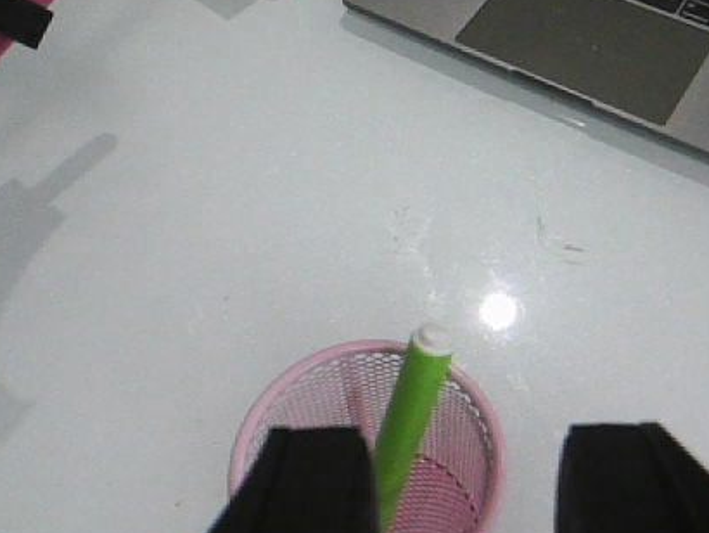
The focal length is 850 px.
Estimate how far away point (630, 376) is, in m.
0.40
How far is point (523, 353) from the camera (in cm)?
40.9
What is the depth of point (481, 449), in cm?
29.2
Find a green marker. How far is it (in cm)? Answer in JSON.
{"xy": [426, 366], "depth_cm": 27.9}
